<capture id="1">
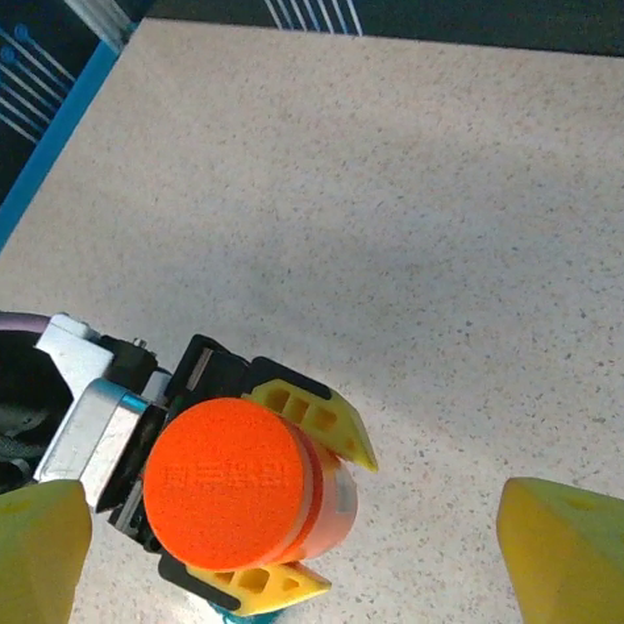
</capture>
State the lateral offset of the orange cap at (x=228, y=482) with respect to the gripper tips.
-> left by 18 millimetres
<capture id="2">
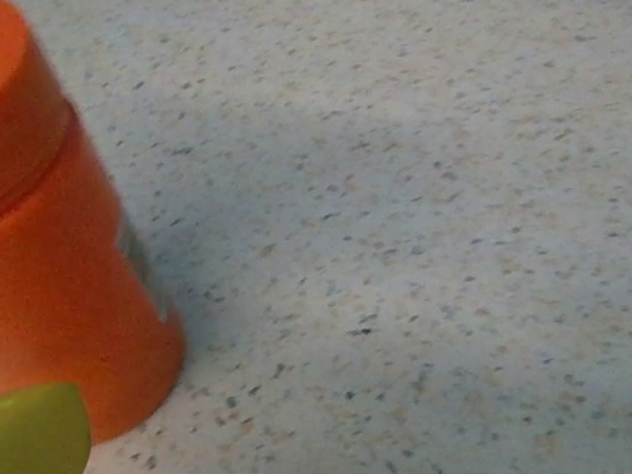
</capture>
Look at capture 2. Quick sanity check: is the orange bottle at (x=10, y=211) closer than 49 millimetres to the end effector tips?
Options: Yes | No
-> No
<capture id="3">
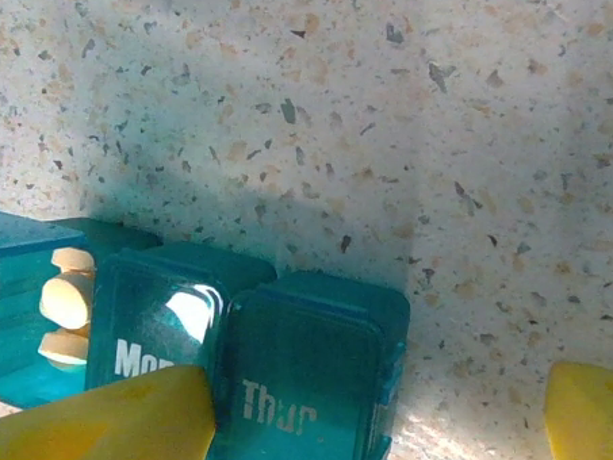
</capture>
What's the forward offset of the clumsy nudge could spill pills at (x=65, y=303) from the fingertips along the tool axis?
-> 17 millimetres
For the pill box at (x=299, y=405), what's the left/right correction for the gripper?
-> left by 13 millimetres
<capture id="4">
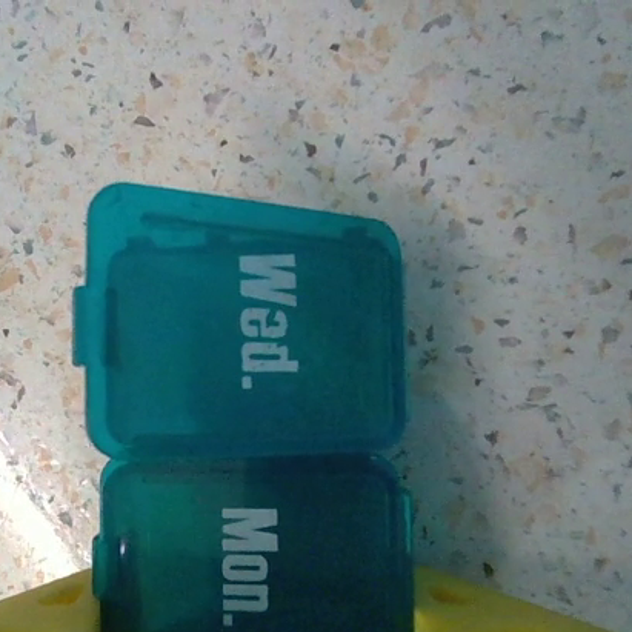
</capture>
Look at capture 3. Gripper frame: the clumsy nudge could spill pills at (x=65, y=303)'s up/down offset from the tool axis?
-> up by 6 millimetres
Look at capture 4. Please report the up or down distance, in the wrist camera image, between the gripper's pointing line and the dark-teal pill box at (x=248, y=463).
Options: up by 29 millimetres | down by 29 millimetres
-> up by 29 millimetres
